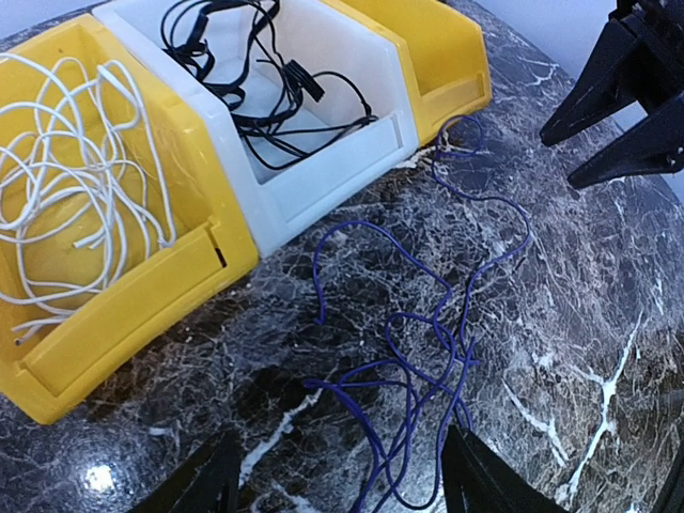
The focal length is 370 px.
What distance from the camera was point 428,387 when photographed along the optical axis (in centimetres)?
17.4

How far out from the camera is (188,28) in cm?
20.6

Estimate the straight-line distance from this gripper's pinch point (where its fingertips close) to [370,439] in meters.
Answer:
0.072

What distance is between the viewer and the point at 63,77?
0.153 metres

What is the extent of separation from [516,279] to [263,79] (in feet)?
0.748

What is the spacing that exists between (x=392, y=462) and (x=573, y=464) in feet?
0.402

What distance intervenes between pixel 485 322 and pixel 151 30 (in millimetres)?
278

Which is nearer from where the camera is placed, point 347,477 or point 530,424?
point 347,477

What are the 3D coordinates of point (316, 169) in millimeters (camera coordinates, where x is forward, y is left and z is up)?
(168, 8, 41)

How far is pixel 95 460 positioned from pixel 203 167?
137mm

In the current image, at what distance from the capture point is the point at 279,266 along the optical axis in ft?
0.618

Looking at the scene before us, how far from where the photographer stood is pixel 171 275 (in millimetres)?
132

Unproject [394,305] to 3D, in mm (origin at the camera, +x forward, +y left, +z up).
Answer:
(192, -33, -25)

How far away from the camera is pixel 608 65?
0.127m

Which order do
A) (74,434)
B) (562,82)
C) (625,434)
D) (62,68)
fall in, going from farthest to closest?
(562,82) → (625,434) → (62,68) → (74,434)

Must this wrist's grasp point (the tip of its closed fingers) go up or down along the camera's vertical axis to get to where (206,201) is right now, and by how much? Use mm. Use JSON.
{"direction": "up", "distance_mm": 76}

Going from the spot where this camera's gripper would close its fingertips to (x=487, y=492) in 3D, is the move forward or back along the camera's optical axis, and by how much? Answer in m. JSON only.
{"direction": "back", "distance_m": 0.032}

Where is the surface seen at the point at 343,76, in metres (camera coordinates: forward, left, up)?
(0.202, -0.006, 0.109)

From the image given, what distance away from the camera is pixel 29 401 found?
0.096 meters

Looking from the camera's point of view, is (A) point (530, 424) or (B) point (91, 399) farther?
(A) point (530, 424)

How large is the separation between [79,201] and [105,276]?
0.176 ft

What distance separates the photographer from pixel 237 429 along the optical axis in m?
0.146

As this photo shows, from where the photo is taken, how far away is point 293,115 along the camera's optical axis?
23.3cm

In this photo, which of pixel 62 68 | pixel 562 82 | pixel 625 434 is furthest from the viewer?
pixel 562 82

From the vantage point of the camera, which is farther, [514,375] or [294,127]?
[294,127]

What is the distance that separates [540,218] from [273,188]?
0.212 m

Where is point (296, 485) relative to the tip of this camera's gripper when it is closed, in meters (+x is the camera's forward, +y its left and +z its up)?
(0.047, 0.018, -0.046)
